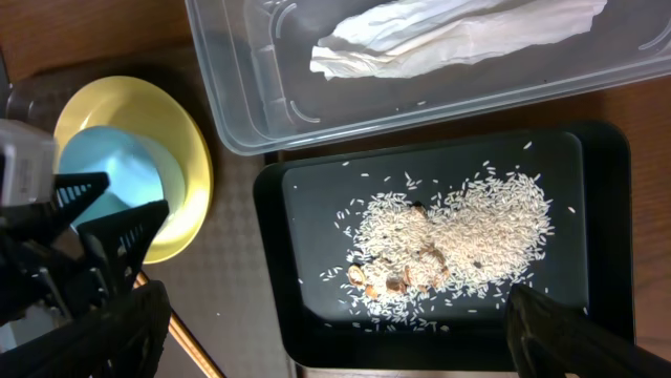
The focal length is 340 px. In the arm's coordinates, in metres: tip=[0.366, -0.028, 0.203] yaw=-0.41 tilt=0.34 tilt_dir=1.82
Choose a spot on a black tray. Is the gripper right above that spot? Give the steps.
Black tray: at (306, 189)
Going straight down, the gripper lands at: (385, 190)
Error right in the picture ≈ -0.072 m
Error up in the picture ≈ -0.002 m
Picture right, in the arm's axes = (cos(yaw), sin(yaw)) = (cos(-0.41), sin(-0.41)) = (0.917, -0.399)
Picture up, in the arm's axes = (-sin(yaw), cos(yaw)) = (0.399, 0.917)
Move = error right * picture right + error up * picture up = -0.072 * (0.917, -0.399) + (-0.002) * (0.399, 0.917) = (-0.067, 0.027) m
New position = tip + move = (0.366, -0.028) + (-0.067, 0.027) = (0.299, -0.001) m
Length of the move = sqrt((-0.067)^2 + 0.027^2) = 0.072 m
Lined up (within 0.02 m)? 0.072 >= 0.02, so no
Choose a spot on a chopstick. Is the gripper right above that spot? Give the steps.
Chopstick: at (178, 330)
Going straight down, the gripper lands at: (385, 190)
Error right in the picture ≈ -0.224 m
Error up in the picture ≈ -0.168 m
Picture right, in the arm's axes = (cos(yaw), sin(yaw)) = (cos(-0.41), sin(-0.41)) = (0.917, -0.399)
Picture up, in the arm's axes = (-sin(yaw), cos(yaw)) = (0.399, 0.917)
Move = error right * picture right + error up * picture up = -0.224 * (0.917, -0.399) + (-0.168) * (0.399, 0.917) = (-0.272, -0.065) m
New position = tip + move = (0.366, -0.028) + (-0.272, -0.065) = (0.094, -0.093) m
Length of the move = sqrt((-0.272)^2 + (-0.065)^2) = 0.280 m
Lined up (within 0.02 m)? 0.280 >= 0.02, so no
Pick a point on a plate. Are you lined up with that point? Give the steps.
Plate: at (122, 103)
Going straight down, the gripper lands at: (385, 190)
Error right in the picture ≈ -0.264 m
Error up in the picture ≈ 0.078 m
Picture right, in the arm's axes = (cos(yaw), sin(yaw)) = (cos(-0.41), sin(-0.41)) = (0.917, -0.399)
Picture up, in the arm's axes = (-sin(yaw), cos(yaw)) = (0.399, 0.917)
Move = error right * picture right + error up * picture up = -0.264 * (0.917, -0.399) + 0.078 * (0.399, 0.917) = (-0.211, 0.177) m
New position = tip + move = (0.366, -0.028) + (-0.211, 0.177) = (0.155, 0.149) m
Length of the move = sqrt((-0.211)^2 + 0.177^2) = 0.275 m
Lined up (within 0.02 m)? 0.275 >= 0.02, so no
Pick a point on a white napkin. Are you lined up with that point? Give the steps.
White napkin: at (413, 36)
Going straight down, the gripper lands at: (385, 190)
Error right in the picture ≈ 0.019 m
Error up in the picture ≈ 0.121 m
Picture right, in the arm's axes = (cos(yaw), sin(yaw)) = (cos(-0.41), sin(-0.41)) = (0.917, -0.399)
Picture up, in the arm's axes = (-sin(yaw), cos(yaw)) = (0.399, 0.917)
Move = error right * picture right + error up * picture up = 0.019 * (0.917, -0.399) + 0.121 * (0.399, 0.917) = (0.066, 0.103) m
New position = tip + move = (0.366, -0.028) + (0.066, 0.103) = (0.432, 0.075) m
Length of the move = sqrt(0.066^2 + 0.103^2) = 0.122 m
Lined up (within 0.02 m)? 0.122 >= 0.02, so no
